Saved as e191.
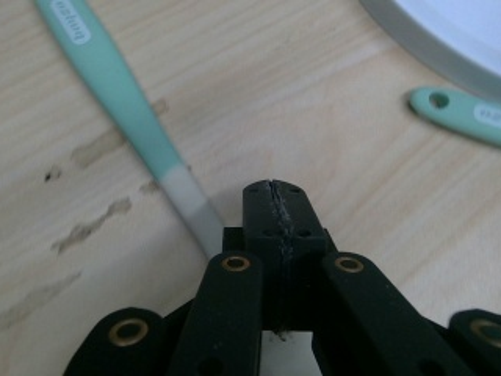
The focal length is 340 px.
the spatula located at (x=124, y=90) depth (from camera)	13 cm
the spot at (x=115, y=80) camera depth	13 cm
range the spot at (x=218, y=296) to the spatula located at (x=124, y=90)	10 cm
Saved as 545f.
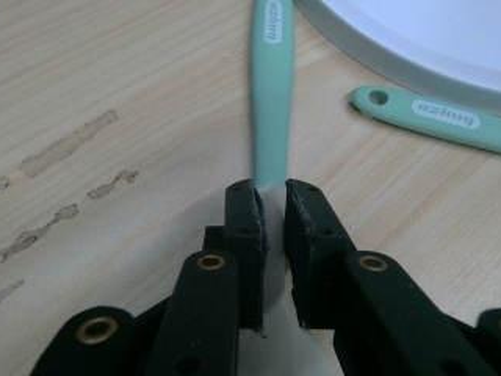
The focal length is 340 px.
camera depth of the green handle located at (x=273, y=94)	13 cm
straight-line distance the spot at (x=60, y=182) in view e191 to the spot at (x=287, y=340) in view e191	9 cm
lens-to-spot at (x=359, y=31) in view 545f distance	13 cm
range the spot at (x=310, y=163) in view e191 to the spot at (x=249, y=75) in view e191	4 cm
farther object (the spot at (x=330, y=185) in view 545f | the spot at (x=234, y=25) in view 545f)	the spot at (x=234, y=25) in view 545f
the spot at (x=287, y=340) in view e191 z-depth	9 cm
